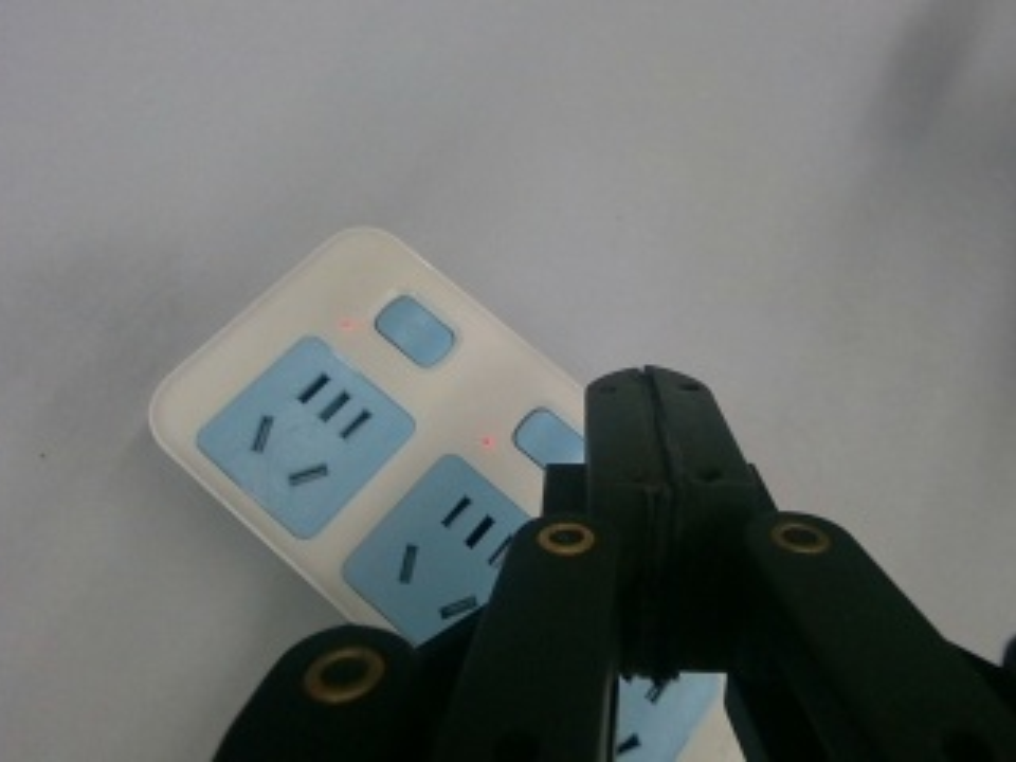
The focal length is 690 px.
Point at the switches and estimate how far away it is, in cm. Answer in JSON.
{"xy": [550, 433], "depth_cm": 15.9}
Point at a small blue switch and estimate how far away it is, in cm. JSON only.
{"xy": [417, 334], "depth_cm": 16.3}
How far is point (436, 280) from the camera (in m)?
0.17
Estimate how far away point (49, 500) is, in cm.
16.7
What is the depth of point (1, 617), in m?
0.16
